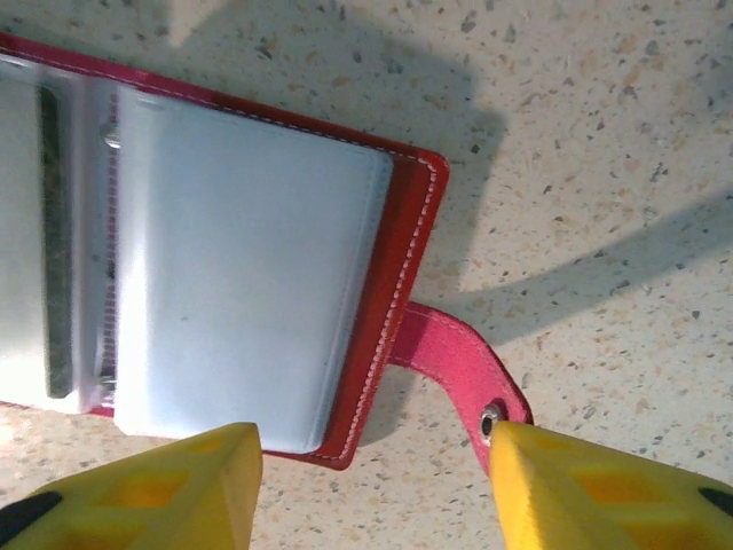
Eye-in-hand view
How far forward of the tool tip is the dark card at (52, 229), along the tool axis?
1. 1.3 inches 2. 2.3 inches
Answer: 1
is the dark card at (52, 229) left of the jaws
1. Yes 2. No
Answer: 1
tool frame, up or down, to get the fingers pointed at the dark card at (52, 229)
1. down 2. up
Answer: 2
